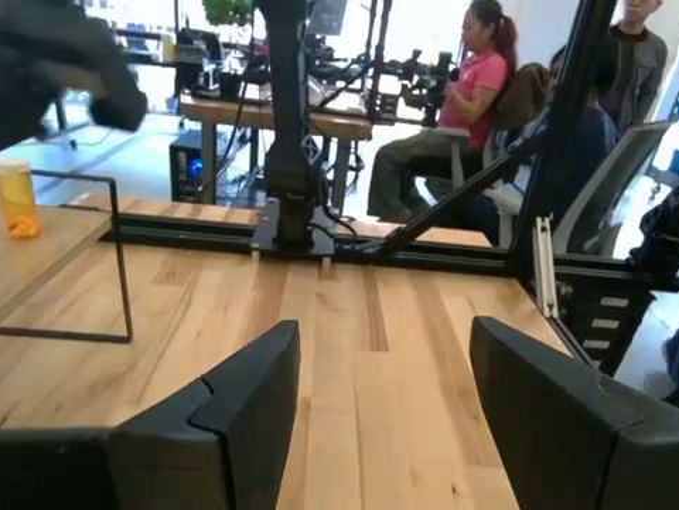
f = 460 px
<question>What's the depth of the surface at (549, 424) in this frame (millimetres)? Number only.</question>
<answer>72</answer>
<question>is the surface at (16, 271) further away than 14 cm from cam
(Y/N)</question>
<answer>Y.</answer>
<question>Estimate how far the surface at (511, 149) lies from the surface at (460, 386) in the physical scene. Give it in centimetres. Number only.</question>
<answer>37.1</answer>
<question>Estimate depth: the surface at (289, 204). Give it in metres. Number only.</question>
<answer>0.687</answer>
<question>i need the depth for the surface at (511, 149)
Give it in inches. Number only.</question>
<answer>26.6</answer>
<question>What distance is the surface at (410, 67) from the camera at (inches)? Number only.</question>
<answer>95.1</answer>
